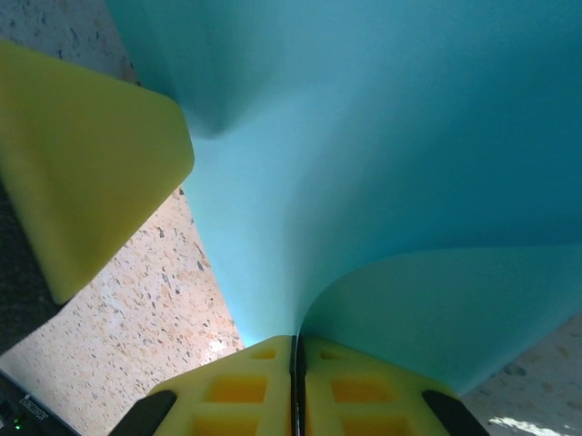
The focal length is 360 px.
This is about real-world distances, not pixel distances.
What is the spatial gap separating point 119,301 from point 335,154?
11.9 centimetres

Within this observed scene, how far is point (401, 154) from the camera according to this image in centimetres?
6.3

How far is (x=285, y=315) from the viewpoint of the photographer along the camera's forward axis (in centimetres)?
9.4

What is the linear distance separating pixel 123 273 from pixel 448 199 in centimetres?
12.0

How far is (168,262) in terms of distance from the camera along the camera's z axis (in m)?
0.115

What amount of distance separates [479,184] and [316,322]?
0.050 meters

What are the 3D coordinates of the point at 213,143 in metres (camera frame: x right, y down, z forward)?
(-0.019, -0.019, 0.085)

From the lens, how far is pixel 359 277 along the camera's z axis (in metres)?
0.077

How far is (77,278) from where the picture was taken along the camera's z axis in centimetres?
5.0

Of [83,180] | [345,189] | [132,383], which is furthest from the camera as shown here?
[132,383]

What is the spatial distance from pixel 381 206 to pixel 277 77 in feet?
0.105

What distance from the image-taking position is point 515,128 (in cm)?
5.2

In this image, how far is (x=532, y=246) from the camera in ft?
0.186

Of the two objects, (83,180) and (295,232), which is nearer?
(83,180)

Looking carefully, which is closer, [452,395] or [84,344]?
[452,395]

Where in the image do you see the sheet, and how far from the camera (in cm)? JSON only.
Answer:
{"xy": [382, 136], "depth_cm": 6.3}

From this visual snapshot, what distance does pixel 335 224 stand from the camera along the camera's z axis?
0.247 ft

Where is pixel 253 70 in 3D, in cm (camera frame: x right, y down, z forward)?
(-0.8, -3.0, 7.1)
